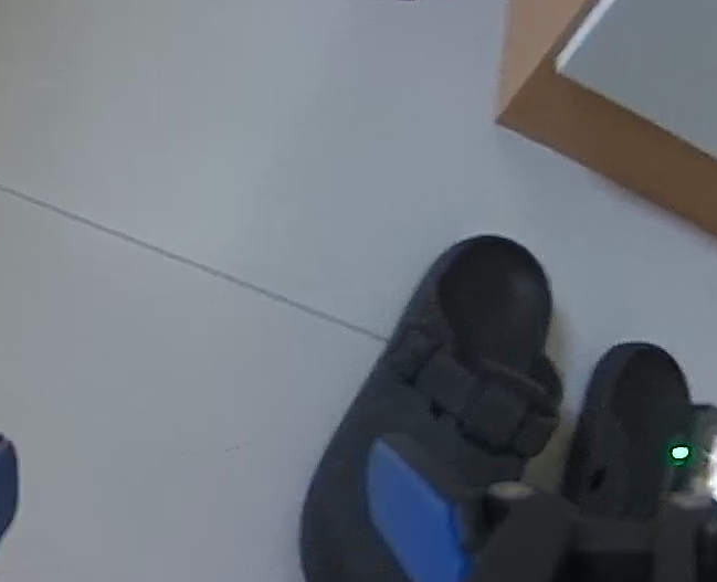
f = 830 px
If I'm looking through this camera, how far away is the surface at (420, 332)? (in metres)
Roughly 0.500m.
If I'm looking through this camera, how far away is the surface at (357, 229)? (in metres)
Roughly 0.576m.
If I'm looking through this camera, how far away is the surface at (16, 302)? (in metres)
Roughly 0.469m.
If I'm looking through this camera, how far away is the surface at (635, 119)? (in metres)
Roughly 0.624m.
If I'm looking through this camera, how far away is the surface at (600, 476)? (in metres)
Roughly 0.505m.
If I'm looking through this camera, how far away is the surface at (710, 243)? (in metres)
Roughly 0.705m.
